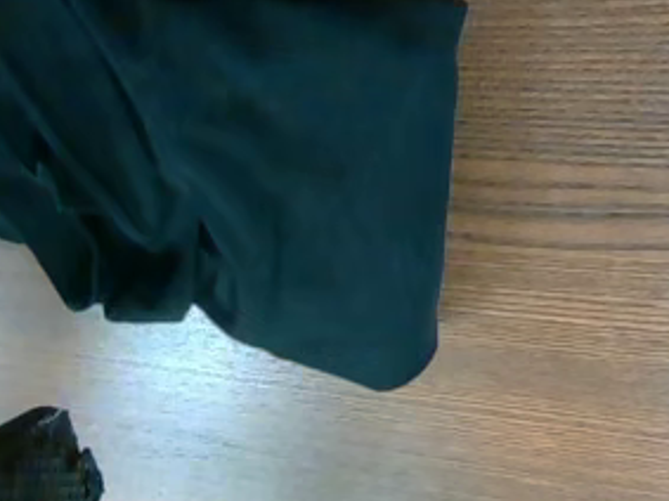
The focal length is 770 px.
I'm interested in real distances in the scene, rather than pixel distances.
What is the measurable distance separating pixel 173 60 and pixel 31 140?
5.8cm

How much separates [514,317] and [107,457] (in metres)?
0.237

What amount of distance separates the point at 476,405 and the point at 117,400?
175 mm

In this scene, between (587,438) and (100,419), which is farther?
(100,419)

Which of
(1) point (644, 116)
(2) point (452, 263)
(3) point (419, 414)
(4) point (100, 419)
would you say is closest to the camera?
(1) point (644, 116)

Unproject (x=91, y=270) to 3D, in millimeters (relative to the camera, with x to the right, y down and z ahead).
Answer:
(-77, 6, 260)

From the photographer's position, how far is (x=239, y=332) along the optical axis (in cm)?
25.6

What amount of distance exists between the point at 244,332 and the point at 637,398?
0.130 metres

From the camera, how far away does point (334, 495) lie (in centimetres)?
33.6

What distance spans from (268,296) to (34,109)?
82mm

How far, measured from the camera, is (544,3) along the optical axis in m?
0.192

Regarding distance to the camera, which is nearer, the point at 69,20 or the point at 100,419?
the point at 69,20

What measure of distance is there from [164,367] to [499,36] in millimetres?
208

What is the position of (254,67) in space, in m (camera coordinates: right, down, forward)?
(-0.019, -0.046, 0.198)

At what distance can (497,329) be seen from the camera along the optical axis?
252 millimetres

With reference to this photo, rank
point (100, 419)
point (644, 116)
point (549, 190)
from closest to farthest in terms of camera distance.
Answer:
point (644, 116), point (549, 190), point (100, 419)

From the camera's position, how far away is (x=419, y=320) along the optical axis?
23.6 centimetres

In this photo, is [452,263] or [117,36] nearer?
[117,36]

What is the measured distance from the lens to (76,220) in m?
0.252

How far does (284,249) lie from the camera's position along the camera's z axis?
0.230 metres

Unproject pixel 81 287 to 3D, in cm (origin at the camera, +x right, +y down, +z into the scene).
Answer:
(-8.1, 1.2, 26.5)

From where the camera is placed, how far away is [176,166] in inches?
8.70

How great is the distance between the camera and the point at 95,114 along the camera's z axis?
22.0cm
